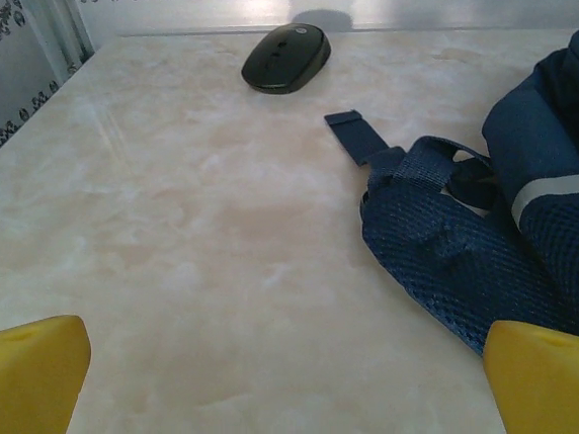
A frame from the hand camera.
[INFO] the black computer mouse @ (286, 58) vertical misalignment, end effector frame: 3cm up
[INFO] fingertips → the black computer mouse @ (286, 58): 28cm
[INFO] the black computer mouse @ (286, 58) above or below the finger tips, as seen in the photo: above
